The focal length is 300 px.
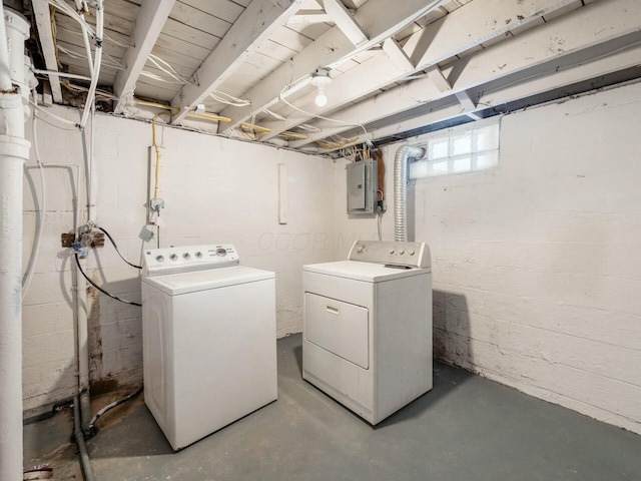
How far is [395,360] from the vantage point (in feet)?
6.34

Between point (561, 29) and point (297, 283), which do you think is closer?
point (561, 29)

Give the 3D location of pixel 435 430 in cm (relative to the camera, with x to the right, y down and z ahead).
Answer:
(70, 116, 181)

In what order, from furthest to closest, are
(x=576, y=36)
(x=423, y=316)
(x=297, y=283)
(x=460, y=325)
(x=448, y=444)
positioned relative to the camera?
1. (x=297, y=283)
2. (x=460, y=325)
3. (x=423, y=316)
4. (x=448, y=444)
5. (x=576, y=36)

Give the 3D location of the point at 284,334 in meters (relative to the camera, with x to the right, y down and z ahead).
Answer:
(-0.39, 1.02, 3.23)

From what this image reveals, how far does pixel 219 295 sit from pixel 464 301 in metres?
1.98

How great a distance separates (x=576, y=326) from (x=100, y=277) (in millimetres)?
3323

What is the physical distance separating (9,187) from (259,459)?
5.40ft

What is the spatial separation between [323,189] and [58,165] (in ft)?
7.69

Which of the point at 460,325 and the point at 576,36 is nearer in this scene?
the point at 576,36

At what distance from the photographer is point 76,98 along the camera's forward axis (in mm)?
2041

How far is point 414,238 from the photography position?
2.84 meters

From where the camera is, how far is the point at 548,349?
81.8 inches

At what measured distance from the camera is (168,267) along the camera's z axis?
203 centimetres

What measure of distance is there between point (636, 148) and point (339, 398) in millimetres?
2399

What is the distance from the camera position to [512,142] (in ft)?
7.23

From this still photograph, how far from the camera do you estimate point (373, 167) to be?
2.97 m

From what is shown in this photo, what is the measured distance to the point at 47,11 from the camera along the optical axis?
116 cm

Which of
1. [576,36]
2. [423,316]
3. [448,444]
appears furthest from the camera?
[423,316]

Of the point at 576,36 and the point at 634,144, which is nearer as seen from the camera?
the point at 576,36

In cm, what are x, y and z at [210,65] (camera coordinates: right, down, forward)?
(-64, -102, 173)

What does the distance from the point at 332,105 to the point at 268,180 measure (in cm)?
117

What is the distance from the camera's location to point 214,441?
172cm
